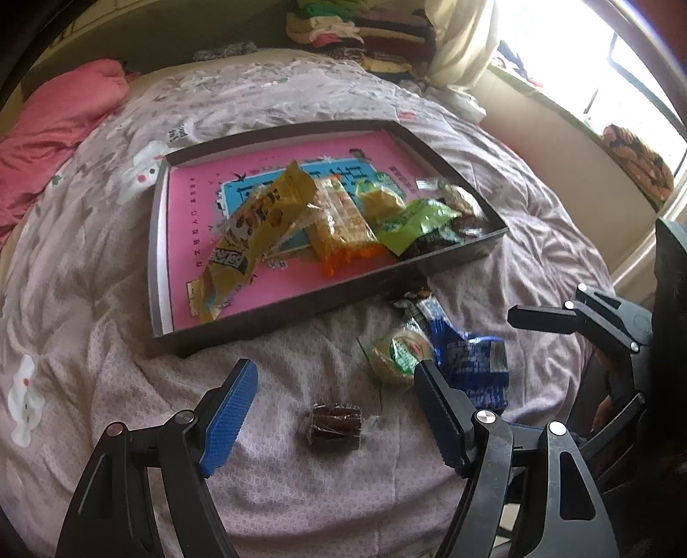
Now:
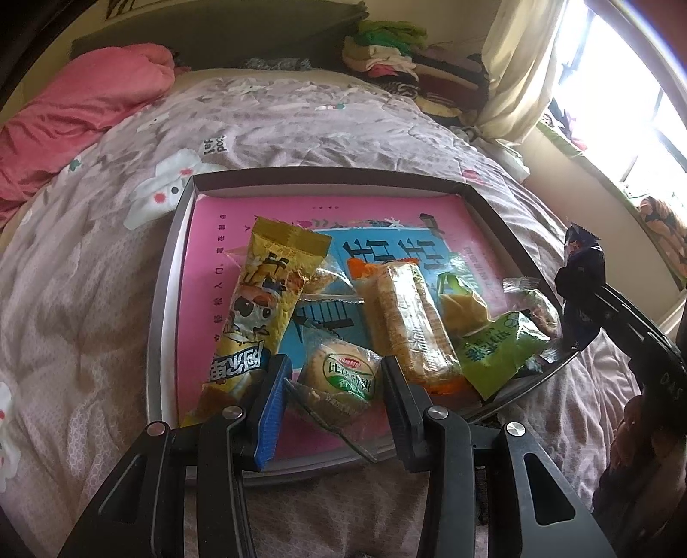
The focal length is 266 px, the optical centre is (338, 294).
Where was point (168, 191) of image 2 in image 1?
[147, 173]
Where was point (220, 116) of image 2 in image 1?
[178, 110]
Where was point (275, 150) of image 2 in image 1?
[227, 126]
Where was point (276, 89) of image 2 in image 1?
[224, 76]
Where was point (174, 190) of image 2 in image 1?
[152, 171]
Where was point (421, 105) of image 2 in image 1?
[369, 65]
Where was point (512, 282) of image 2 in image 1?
[428, 181]
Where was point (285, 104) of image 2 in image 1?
[233, 87]
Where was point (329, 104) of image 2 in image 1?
[274, 79]
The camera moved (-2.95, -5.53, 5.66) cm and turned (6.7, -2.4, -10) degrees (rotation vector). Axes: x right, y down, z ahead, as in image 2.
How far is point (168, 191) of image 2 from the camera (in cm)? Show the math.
In image 1: (147, 173)
Lens distortion: too large to triangulate
Depth ≈ 20.6 cm
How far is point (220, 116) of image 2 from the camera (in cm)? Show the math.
In image 1: (178, 110)
Lens distortion: too large to triangulate
Depth ≈ 36.2 cm
